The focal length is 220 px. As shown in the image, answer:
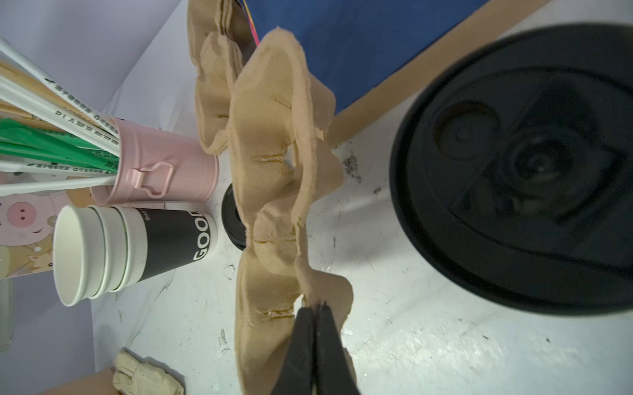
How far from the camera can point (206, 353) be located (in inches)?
12.83

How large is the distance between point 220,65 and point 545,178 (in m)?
0.282

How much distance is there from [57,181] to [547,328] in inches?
18.23

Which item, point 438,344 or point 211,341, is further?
point 211,341

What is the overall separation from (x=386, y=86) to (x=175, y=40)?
1.381 feet

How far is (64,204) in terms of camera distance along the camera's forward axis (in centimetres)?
28.3

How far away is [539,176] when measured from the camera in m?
0.064

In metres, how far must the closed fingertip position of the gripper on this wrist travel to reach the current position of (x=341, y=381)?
0.038

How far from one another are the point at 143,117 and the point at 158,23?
0.176 m

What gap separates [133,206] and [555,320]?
15.55 inches

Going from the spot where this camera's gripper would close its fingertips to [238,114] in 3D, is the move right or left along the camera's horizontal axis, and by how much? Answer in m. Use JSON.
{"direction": "left", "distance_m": 0.044}

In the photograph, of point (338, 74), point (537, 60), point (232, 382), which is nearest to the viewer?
point (537, 60)

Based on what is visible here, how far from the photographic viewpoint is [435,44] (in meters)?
0.142

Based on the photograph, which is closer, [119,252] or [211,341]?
[119,252]

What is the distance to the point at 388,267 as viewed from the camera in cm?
20.0

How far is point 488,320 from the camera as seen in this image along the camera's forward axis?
163 millimetres

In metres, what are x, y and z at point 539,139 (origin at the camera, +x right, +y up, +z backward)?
(0.066, 0.015, -0.064)

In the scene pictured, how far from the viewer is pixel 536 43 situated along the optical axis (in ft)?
0.217

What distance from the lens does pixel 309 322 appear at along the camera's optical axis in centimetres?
8.1

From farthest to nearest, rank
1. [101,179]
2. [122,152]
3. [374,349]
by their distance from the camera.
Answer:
[101,179] → [122,152] → [374,349]

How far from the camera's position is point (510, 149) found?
2.67 inches

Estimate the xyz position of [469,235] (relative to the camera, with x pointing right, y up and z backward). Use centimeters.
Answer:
(5.4, -1.4, -7.6)

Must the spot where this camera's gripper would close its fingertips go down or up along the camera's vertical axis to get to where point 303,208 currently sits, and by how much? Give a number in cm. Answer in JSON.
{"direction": "up", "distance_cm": 4.4}

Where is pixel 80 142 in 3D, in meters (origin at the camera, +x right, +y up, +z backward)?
(-0.269, 0.055, -0.256)

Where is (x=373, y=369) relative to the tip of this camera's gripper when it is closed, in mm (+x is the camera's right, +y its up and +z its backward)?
(56, -100, -108)
